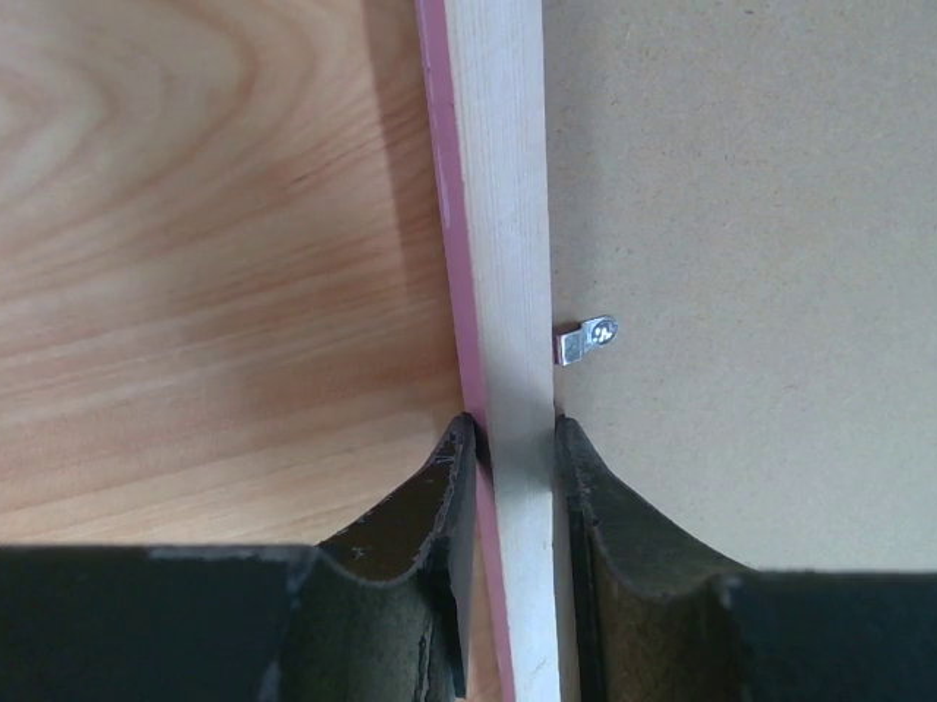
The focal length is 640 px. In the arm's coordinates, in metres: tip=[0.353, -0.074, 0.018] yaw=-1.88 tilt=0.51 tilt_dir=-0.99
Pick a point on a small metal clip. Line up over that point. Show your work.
Small metal clip: at (574, 342)
Where the gripper would land: (518, 431)
Offset right in the image ≈ 0.015 m
Offset up in the image ≈ 0.019 m
Image right, in the arm's axes = (cos(yaw), sin(yaw)) = (cos(-1.88), sin(-1.88)) = (-0.304, -0.953)
Image up, in the arm's axes = (-sin(yaw), cos(yaw)) = (0.953, -0.304)
Move = offset right * image right + offset up * image up = 0.015 * (-0.304, -0.953) + 0.019 * (0.953, -0.304) = (0.014, -0.020) m
New position = tip + move = (0.353, -0.074) + (0.014, -0.020) = (0.367, -0.094) m
Distance to move = sqrt(0.014^2 + (-0.020)^2) = 0.024 m
Already lined up (within 0.02 m)? 0.024 >= 0.02, so no
